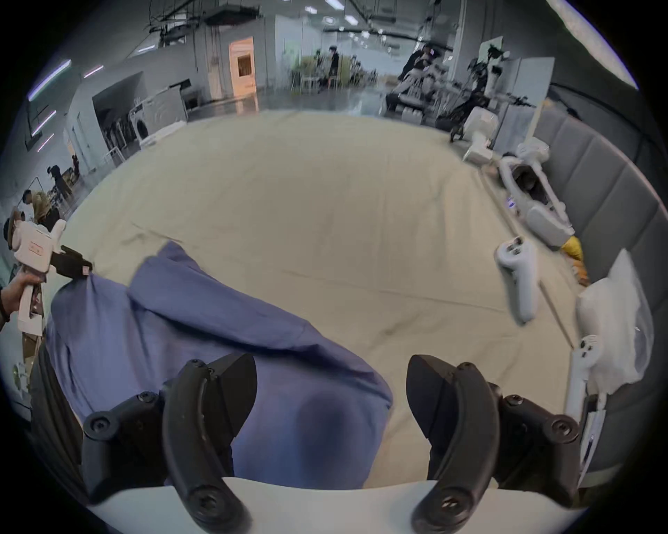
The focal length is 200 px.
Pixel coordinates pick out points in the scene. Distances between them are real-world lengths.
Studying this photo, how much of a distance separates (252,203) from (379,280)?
0.209 m

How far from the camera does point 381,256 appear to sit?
222mm

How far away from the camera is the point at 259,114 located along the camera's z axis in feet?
2.041

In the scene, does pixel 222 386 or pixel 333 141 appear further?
pixel 333 141

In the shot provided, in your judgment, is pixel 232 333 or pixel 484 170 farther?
pixel 484 170

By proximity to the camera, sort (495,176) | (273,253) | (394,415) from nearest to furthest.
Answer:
(394,415), (273,253), (495,176)

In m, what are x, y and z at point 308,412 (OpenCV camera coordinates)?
(-0.023, 0.129, 0.143)

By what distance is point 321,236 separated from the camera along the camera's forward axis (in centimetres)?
23.6

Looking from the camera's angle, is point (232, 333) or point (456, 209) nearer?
point (232, 333)

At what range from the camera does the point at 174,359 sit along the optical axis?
0.165 m

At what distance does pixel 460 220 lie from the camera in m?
0.273

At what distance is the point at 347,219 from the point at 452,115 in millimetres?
2470

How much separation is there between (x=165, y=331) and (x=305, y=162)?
0.357 m

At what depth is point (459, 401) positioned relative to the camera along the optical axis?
0.199ft

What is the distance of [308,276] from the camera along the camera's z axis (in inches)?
8.01

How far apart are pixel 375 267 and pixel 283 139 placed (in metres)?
0.422

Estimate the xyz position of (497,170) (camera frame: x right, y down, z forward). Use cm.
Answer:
(46.4, -27.5, 39.1)

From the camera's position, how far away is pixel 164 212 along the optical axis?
10.17 inches

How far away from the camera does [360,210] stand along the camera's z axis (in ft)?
0.874

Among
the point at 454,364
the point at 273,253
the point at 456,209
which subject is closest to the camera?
the point at 454,364

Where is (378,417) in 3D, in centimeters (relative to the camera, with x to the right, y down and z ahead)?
(3.6, 12.2, 12.8)

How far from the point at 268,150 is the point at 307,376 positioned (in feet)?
1.438

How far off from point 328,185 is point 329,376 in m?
0.269
